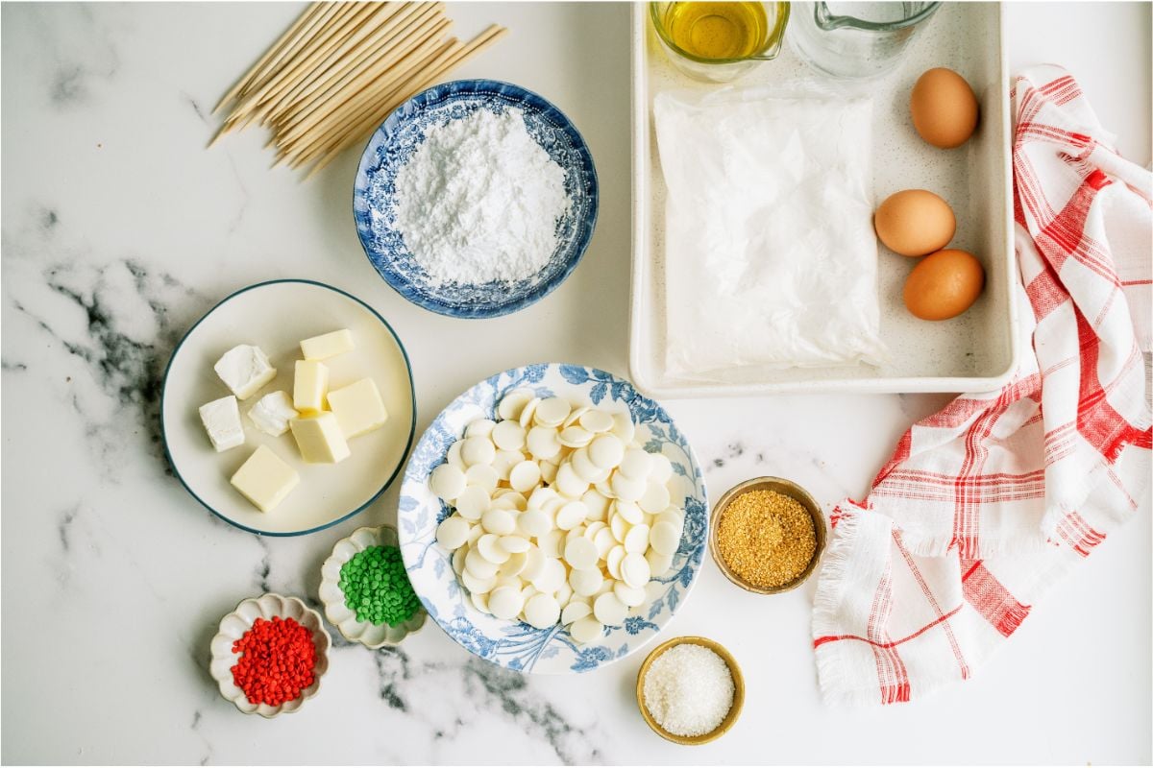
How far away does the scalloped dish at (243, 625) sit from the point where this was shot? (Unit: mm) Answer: 732 mm.
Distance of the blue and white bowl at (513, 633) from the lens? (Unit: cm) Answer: 70.5 cm.
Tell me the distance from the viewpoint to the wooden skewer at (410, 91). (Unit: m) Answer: 0.724 m.
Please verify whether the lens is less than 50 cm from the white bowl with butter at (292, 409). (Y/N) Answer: N.
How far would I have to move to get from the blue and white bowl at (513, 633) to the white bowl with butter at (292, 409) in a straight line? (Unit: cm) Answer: 22.7 cm.
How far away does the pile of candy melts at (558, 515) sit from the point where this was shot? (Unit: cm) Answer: 70.2 cm.
